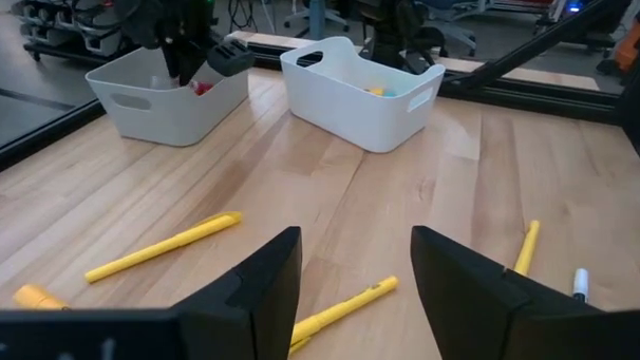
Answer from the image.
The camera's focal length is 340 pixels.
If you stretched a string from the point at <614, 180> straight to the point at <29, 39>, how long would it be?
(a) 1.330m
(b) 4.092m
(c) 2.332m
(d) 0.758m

(b)

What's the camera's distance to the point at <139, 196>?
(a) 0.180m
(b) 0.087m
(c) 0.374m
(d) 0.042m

(c)

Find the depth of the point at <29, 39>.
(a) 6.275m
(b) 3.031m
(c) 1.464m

(b)

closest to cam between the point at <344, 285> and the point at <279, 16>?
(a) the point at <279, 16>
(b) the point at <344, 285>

(b)

